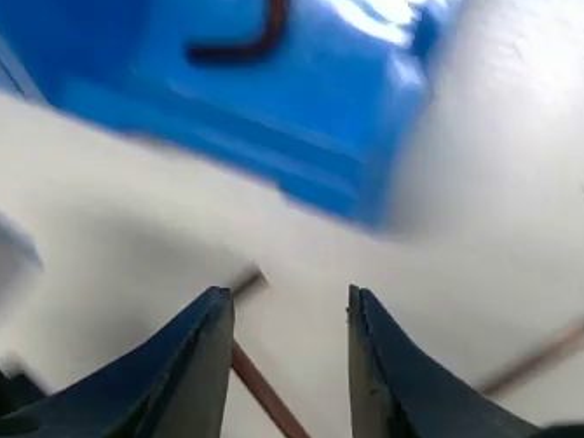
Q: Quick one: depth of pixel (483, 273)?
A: Around 303 mm.
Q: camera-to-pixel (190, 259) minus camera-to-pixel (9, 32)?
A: Around 100 mm.
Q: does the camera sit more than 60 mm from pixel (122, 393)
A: Yes.
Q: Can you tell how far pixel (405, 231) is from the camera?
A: Around 308 mm.
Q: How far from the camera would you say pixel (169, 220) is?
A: Around 334 mm.
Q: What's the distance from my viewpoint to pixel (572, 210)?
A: Around 290 mm.
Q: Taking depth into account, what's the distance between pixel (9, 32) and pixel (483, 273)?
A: Around 213 mm.
